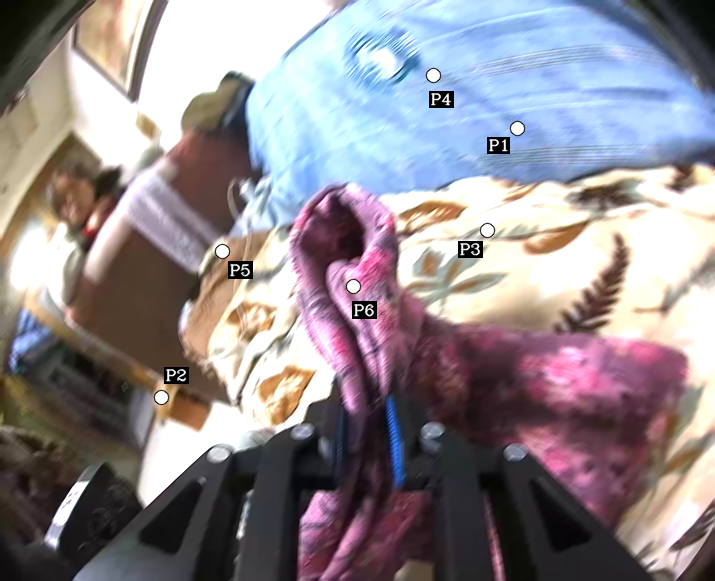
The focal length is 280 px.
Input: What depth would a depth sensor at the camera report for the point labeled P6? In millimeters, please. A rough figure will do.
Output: roughly 96mm
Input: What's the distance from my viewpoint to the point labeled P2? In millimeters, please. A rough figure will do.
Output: roughly 1195mm
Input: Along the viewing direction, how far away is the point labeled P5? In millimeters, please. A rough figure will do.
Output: roughly 650mm
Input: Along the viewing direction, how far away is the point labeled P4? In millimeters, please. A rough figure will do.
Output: roughly 310mm
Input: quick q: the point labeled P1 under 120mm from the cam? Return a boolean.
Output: false
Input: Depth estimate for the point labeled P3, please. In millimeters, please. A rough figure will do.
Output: roughly 348mm
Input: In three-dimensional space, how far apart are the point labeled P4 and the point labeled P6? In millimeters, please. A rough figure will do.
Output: roughly 432mm
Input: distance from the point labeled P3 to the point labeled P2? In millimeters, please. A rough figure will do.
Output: roughly 1688mm
